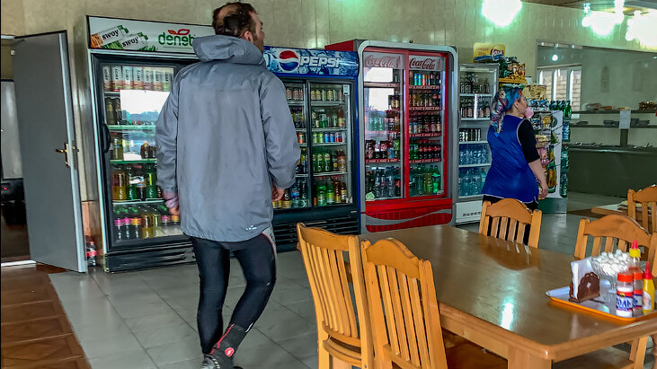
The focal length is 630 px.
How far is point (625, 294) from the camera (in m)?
2.045
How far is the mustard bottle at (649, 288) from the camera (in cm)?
213.1
